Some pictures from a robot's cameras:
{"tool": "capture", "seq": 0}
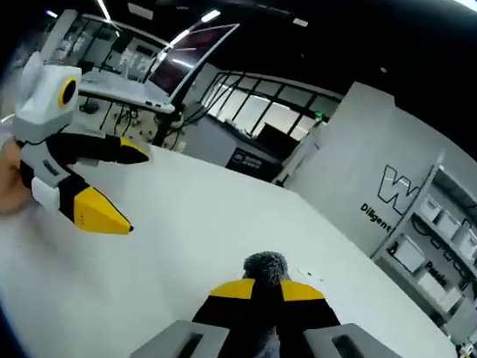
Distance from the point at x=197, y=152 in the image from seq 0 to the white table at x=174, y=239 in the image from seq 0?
Approximately 2.65 m.

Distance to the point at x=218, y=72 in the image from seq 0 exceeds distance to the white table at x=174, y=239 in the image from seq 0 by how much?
Approximately 6.18 m.

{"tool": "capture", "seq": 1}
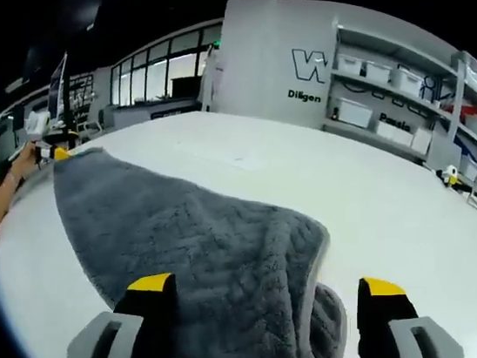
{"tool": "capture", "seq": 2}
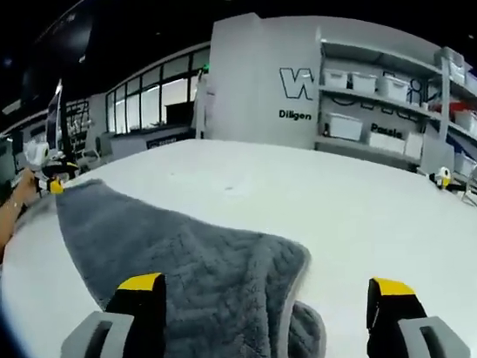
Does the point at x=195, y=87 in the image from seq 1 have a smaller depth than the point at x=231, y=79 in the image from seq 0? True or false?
True.

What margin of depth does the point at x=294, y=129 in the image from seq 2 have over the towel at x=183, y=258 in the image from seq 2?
Approximately 2.25 m.

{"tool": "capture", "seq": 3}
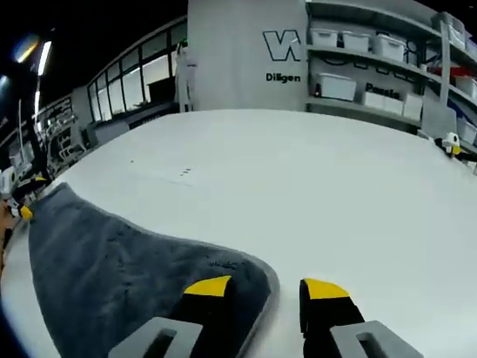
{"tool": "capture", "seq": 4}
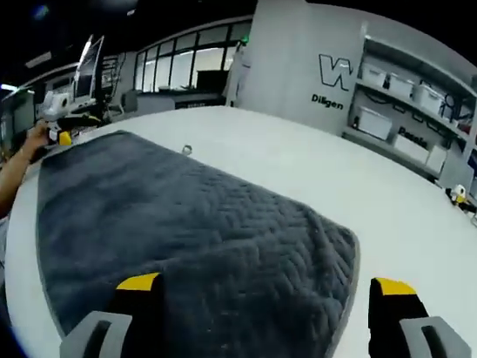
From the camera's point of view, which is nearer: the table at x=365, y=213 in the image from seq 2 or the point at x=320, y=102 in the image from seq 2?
The table at x=365, y=213 in the image from seq 2.

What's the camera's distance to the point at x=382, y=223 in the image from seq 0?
Approximately 1.81 m.

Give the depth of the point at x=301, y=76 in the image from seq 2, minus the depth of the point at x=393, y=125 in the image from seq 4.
0.47 m.

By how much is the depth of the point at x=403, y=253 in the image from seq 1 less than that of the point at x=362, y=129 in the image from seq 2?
1.84 m.

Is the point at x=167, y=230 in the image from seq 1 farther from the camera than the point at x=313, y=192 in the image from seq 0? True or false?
False.

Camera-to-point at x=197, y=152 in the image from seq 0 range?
Approximately 2.79 m.

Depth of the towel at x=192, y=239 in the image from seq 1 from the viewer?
Approximately 0.18 m.

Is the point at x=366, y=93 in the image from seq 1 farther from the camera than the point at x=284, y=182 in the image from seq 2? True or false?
True.

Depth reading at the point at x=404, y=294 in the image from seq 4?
Approximately 0.05 m.

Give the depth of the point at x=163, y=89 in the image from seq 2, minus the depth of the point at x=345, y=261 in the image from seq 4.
3.86 m.

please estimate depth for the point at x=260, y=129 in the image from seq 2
Approximately 2.67 m.

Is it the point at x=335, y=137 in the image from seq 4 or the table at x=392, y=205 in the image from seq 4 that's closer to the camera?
The table at x=392, y=205 in the image from seq 4.

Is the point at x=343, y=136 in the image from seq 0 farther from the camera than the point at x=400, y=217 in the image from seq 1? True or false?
True.

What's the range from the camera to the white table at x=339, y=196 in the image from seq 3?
Approximately 0.21 m.

